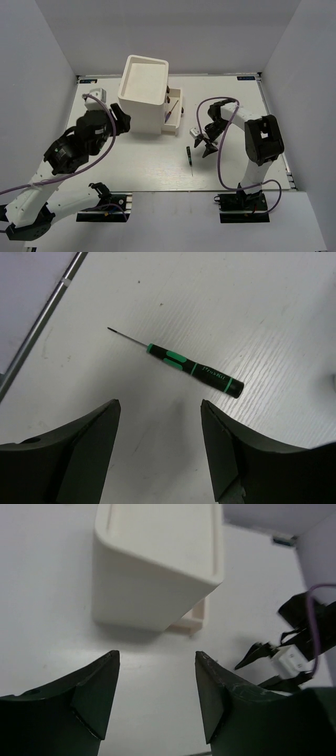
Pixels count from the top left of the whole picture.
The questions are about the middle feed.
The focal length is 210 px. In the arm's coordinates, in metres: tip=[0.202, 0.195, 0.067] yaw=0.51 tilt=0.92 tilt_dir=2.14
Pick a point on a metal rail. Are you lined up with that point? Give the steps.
Metal rail: at (46, 319)
Going straight down, the gripper lands at: (166, 399)
Error right in the picture ≈ -0.136 m
Error up in the picture ≈ 0.087 m
Picture right, in the arm's axes = (cos(yaw), sin(yaw)) = (cos(0.51), sin(0.51)) = (0.873, 0.488)
Picture up, in the arm's axes = (-sin(yaw), cos(yaw)) = (-0.488, 0.873)
Move = error right × picture right + error up × picture up = -0.136 × (0.873, 0.488) + 0.087 × (-0.488, 0.873) = (-0.161, 0.010) m
New position = tip + move = (0.202, 0.195) + (-0.161, 0.010) = (0.041, 0.205) m
Length of the move = √((-0.161)² + 0.010²) = 0.161 m
Lined up (within 0.02 m)? 0.161 ≥ 0.02, so no
